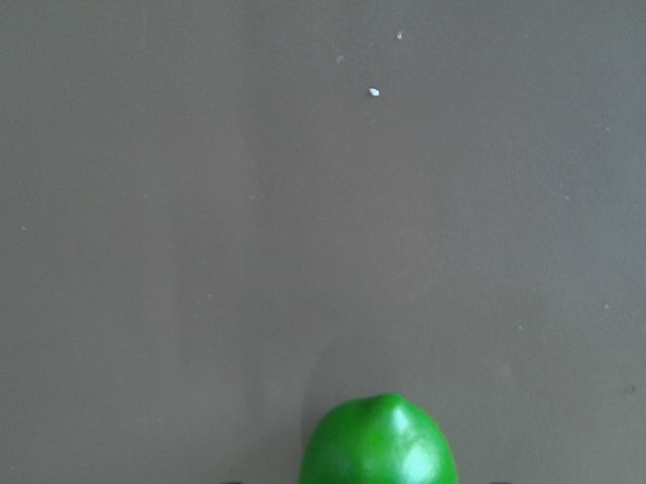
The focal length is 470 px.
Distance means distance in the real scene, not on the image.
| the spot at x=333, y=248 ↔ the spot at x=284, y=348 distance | 4.6 centimetres |
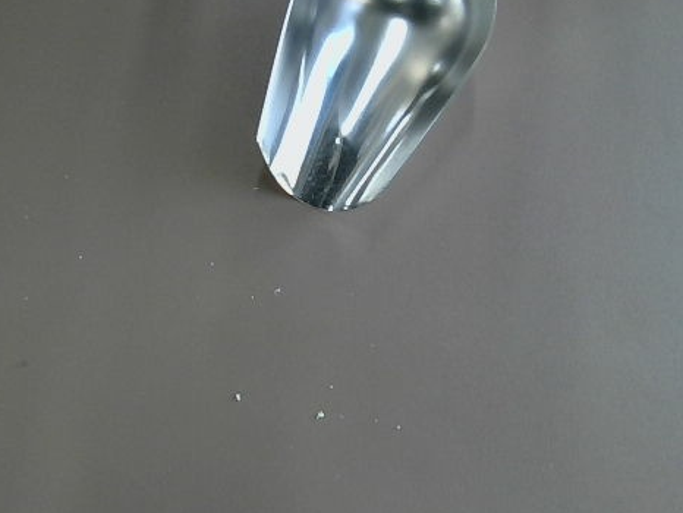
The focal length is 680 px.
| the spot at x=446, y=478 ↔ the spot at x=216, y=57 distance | 24.4 centimetres |
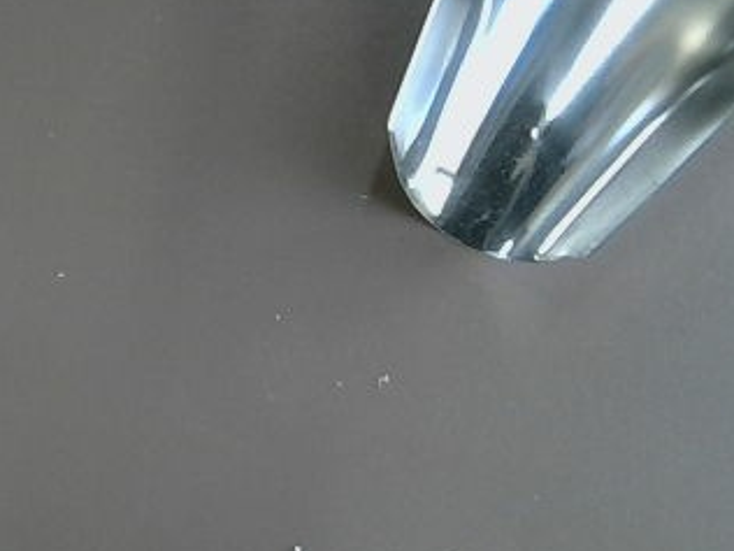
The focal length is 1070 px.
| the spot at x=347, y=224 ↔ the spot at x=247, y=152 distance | 3.8 centimetres |
